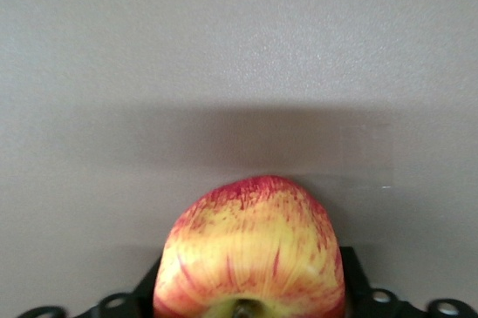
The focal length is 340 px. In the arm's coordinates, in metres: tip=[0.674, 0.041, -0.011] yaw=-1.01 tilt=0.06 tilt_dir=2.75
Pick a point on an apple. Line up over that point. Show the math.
Apple: at (250, 269)
Spot straight below the gripper: (260, 261)
Error right in the image ~ 0.005 m (measured in the arm's xy plane; from this camera angle, the point appears left of the landing spot)
Error up in the image ~ 0.028 m (measured in the arm's xy plane; from this camera angle, the point appears below the landing spot)
Image right, in the arm's axes = (cos(yaw), sin(yaw)) = (cos(-1.01), sin(-1.01)) = (0.532, -0.847)
Image up, in the arm's axes = (-sin(yaw), cos(yaw)) = (0.847, 0.532)
Move = error right * image right + error up * image up = 0.005 * (0.532, -0.847) + 0.028 * (0.847, 0.532) = (0.026, 0.011) m
Goal = tip + move = (0.674, 0.041) + (0.026, 0.011) = (0.700, 0.052) m
Distance to move = sqrt(0.026**2 + 0.011**2) = 0.028 m
Lined up to begin with (within 0.02 m)? 0.028 >= 0.02, so no
